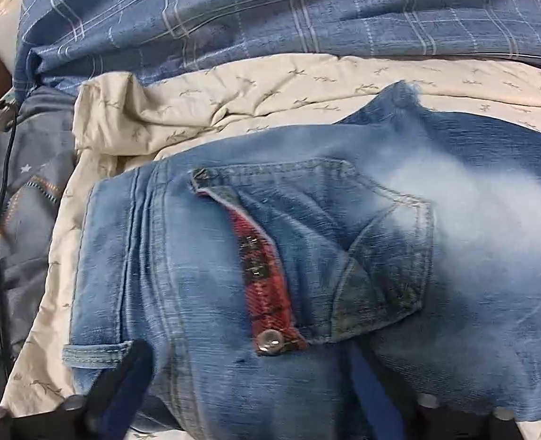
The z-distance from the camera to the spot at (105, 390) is 2.5 in.
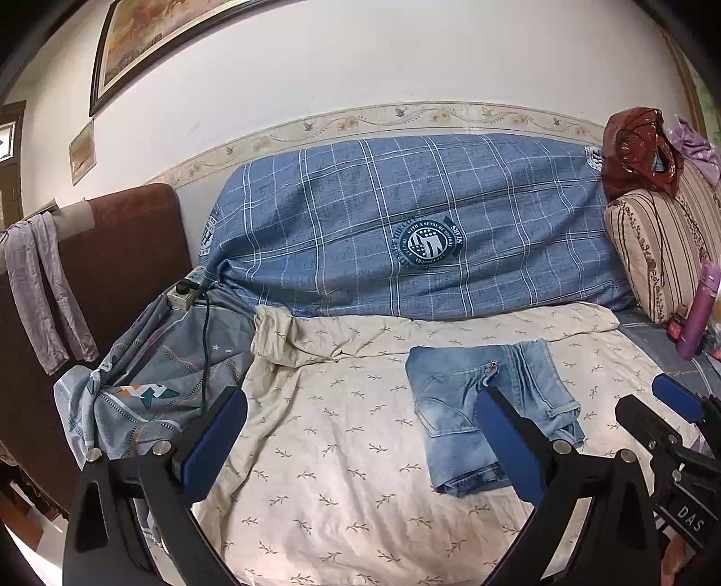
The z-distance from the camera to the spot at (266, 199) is 23.3 in.
